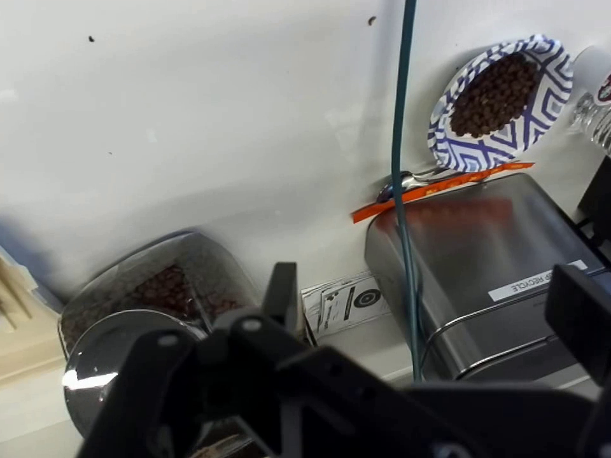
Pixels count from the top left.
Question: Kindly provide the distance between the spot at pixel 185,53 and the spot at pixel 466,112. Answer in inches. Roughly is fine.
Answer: 11

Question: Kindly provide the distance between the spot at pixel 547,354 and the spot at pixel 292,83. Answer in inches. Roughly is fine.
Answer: 14

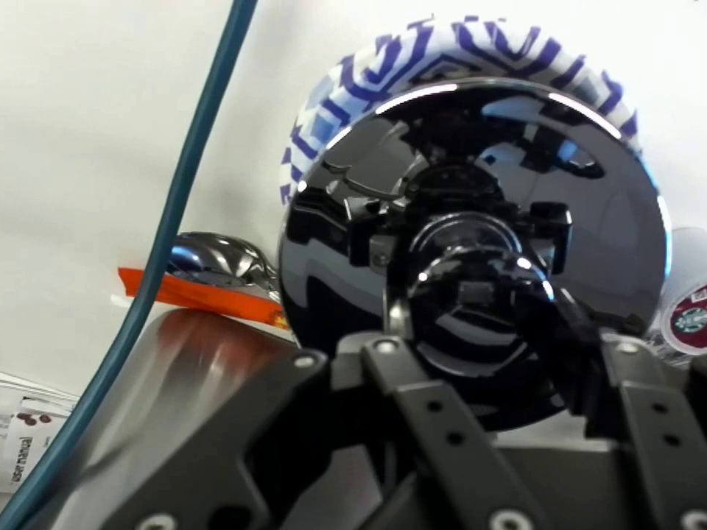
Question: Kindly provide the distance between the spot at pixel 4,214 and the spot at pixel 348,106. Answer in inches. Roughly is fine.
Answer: 8

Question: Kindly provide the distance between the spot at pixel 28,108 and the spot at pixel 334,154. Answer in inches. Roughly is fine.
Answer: 7

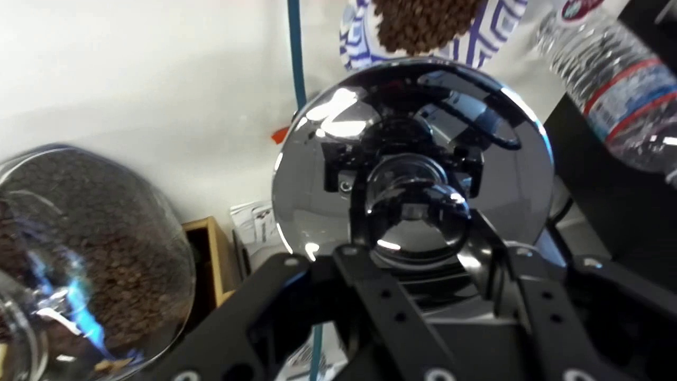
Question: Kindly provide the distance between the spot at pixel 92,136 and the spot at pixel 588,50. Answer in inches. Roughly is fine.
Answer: 18

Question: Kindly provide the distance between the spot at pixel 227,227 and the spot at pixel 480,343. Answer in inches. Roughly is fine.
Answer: 20

